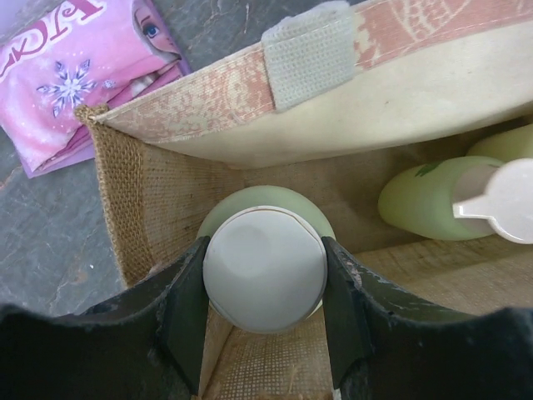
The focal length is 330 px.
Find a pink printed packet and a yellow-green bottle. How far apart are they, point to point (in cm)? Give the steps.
Pink printed packet: pixel (95, 52), depth ~ 34.5 cm
Yellow-green bottle: pixel (417, 200), depth ~ 25.8 cm
Gap in the image plane ~ 34.5 cm
Depth gap = 34.5 - 25.8 = 8.7 cm
Distance = sqrt(gap in the image plane**2 + depth gap**2) = sqrt(34.5**2 + 8.7**2) = 35.6 cm
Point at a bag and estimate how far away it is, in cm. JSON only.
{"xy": [217, 116], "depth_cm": 13.5}
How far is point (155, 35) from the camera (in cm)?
33.5
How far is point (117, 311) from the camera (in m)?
0.071
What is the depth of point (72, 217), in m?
0.392
